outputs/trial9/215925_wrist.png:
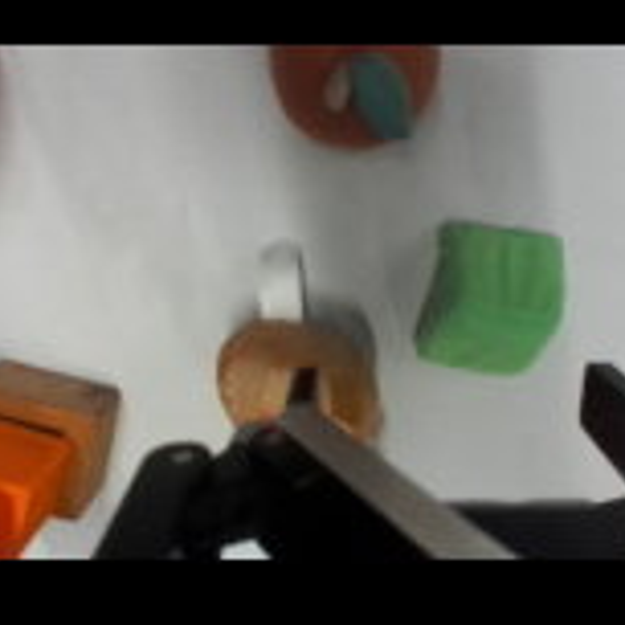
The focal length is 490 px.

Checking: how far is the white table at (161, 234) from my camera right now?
Looks like 333mm.
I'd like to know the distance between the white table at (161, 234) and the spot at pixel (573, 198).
About 272mm.
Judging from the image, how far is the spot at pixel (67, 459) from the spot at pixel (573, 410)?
Approximately 354mm.
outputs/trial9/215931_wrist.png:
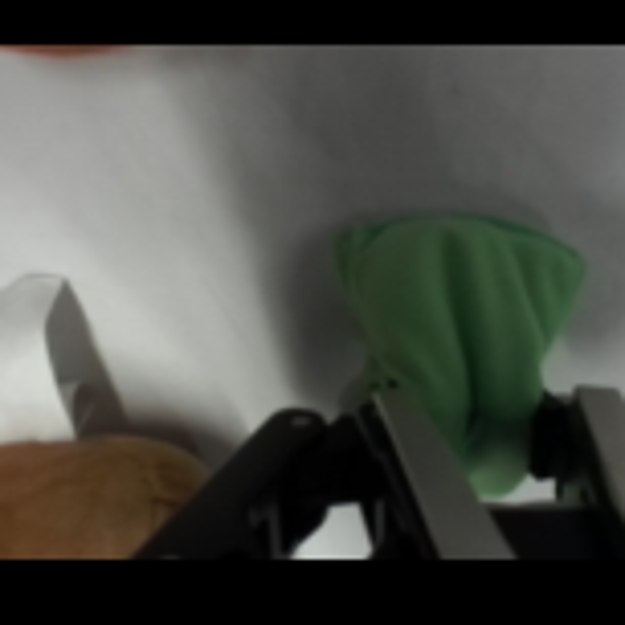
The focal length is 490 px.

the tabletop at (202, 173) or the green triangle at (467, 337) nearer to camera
Closer: the green triangle
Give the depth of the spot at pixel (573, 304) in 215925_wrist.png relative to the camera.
I'd say 331mm.
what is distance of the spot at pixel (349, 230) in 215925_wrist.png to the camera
Looks like 325mm.
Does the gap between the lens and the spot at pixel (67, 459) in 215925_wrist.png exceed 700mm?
No
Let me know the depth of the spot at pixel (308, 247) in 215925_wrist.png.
The spot at pixel (308, 247) in 215925_wrist.png sits about 330mm away.
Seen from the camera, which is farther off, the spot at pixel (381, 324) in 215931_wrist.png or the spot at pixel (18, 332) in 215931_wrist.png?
The spot at pixel (18, 332) in 215931_wrist.png, I'd say.
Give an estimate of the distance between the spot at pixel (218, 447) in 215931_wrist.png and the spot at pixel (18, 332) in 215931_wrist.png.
It's about 74mm.
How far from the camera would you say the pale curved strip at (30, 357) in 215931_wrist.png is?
Around 149mm.
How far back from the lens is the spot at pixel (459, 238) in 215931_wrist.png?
128mm.
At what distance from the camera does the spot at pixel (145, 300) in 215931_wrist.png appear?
It's roughly 164mm from the lens.
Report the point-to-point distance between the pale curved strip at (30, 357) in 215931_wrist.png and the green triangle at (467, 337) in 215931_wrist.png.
About 123mm.
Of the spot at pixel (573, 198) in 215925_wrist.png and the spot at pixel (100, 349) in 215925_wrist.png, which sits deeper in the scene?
I'd go with the spot at pixel (100, 349) in 215925_wrist.png.
